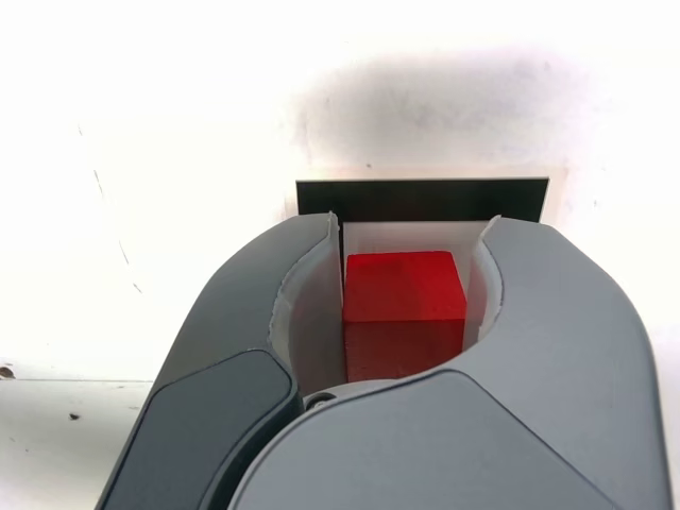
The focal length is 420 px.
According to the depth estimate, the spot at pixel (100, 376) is 21.8 cm from the camera.
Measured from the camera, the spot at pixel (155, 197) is 16.6 cm away.
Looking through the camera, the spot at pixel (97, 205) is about 16.9 cm away.
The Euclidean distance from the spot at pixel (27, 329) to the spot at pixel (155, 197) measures 10.7 cm.
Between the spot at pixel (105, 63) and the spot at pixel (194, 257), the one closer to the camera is the spot at pixel (105, 63).
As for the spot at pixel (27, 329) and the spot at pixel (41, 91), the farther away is the spot at pixel (27, 329).
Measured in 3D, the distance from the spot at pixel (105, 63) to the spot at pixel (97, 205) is 5.6 cm.
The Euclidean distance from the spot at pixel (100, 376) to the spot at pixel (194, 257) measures 9.8 cm.
